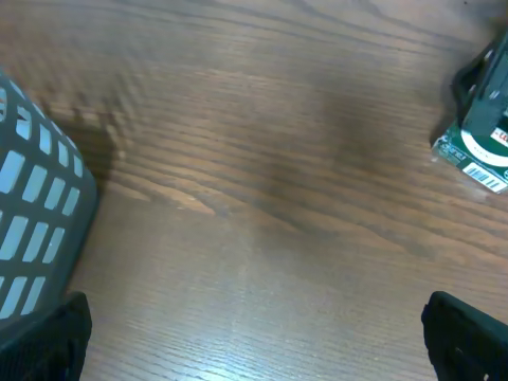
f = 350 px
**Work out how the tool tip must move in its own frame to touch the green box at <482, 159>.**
Right by 18.0 cm, then down by 2.3 cm, then forward by 18.3 cm

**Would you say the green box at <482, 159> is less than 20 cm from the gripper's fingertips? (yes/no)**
No

